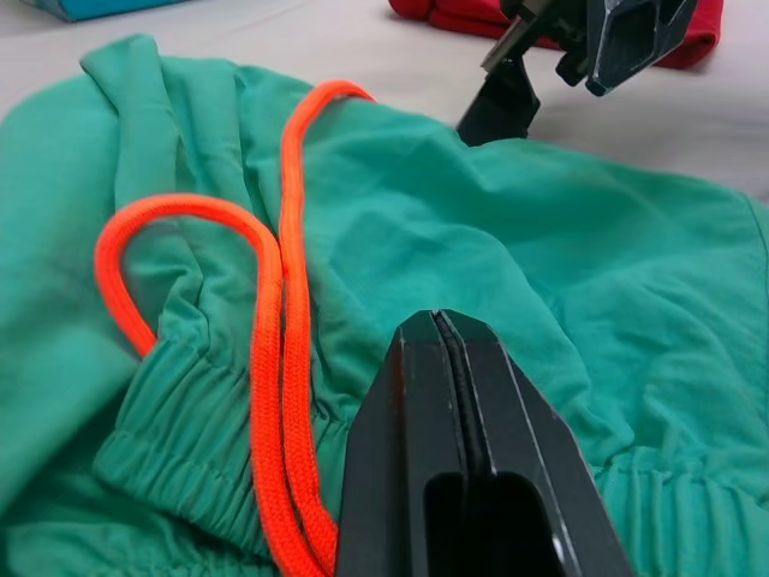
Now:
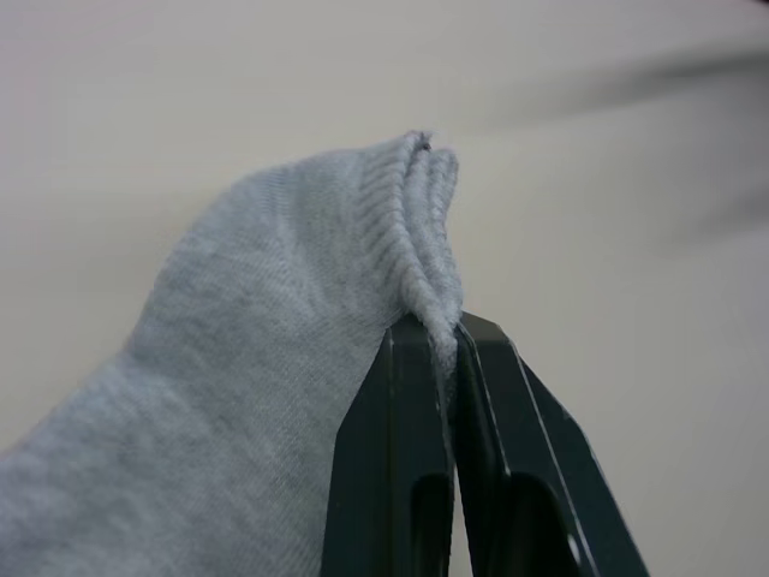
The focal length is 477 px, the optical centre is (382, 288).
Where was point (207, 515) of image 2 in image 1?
out of view
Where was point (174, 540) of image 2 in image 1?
out of view
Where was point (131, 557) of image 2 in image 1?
out of view
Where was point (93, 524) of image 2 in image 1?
out of view
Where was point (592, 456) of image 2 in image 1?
on the gripper
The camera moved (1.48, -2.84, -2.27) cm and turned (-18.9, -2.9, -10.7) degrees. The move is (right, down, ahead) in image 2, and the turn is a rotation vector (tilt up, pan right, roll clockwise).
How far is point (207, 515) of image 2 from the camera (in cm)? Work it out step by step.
In image 1: out of view, so can't triangulate
Depth by eye: about 8.6 cm
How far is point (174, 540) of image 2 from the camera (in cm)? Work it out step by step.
In image 1: out of view, so can't triangulate
Depth by eye: about 8.4 cm
